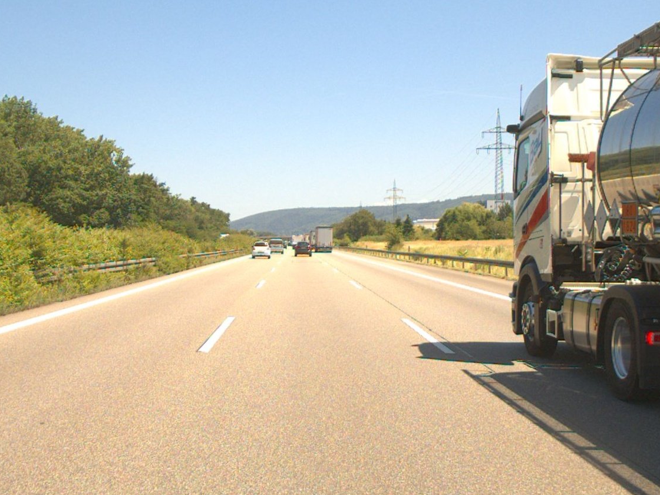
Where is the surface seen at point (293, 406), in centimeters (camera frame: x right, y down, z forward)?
(-34, 144, 900)

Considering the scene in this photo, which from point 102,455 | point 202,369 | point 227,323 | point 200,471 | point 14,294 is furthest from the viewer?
point 14,294

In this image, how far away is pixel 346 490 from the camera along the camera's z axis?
19.8 ft

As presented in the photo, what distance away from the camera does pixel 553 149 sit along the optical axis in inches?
483

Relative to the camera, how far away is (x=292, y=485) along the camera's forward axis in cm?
606

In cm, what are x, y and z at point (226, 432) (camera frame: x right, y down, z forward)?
(-85, 145, 786)

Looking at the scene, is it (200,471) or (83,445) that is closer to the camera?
(200,471)

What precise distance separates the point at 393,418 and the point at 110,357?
17.8ft

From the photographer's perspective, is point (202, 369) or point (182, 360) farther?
point (182, 360)

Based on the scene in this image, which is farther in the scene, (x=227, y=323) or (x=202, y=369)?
(x=227, y=323)

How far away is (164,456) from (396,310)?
1511 centimetres

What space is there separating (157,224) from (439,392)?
39.3 m

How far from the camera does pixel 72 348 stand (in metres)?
13.6

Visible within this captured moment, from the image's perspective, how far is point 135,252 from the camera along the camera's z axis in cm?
3552

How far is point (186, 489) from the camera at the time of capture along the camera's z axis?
5.99 metres

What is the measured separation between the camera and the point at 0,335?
15.4m

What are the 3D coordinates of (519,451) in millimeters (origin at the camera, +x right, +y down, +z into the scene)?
(1411, 1449, 7133)

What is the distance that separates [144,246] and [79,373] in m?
30.3

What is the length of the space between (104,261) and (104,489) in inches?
1019

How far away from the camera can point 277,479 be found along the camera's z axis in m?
6.22

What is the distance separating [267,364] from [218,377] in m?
1.38

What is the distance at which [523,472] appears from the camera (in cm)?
644

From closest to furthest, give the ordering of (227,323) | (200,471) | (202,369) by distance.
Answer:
(200,471), (202,369), (227,323)
